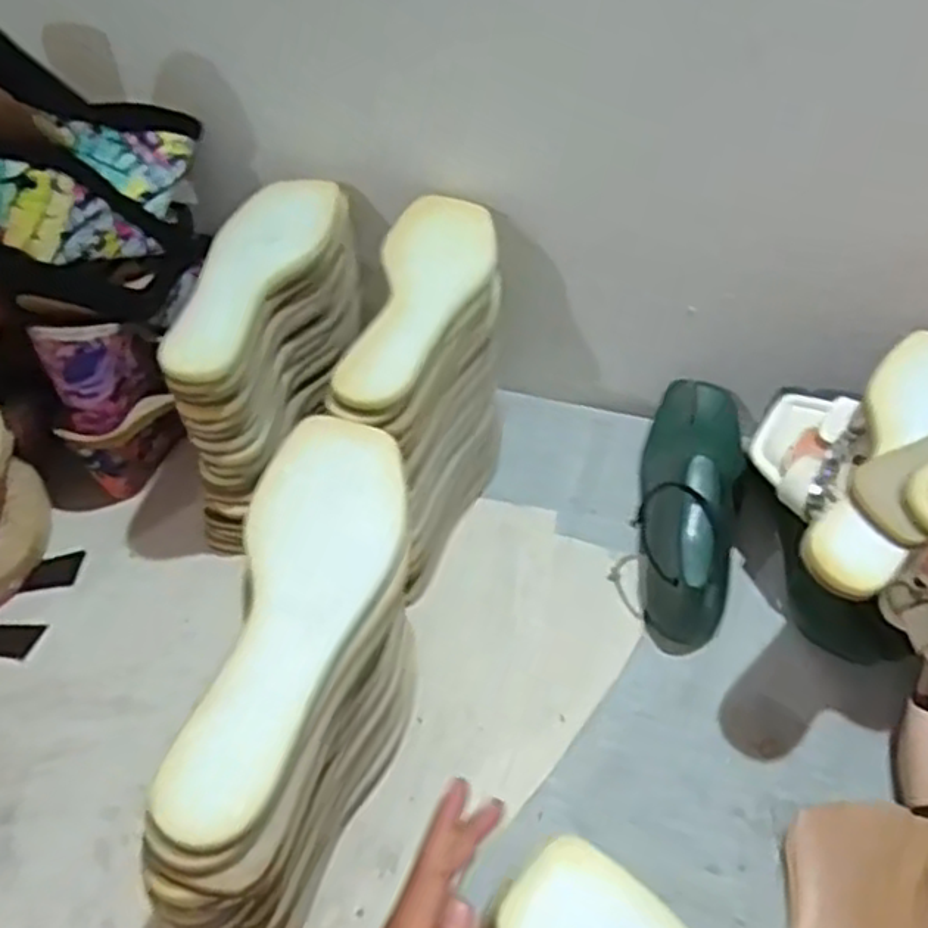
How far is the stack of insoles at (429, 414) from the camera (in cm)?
71.7
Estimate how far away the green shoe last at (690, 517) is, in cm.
74.1
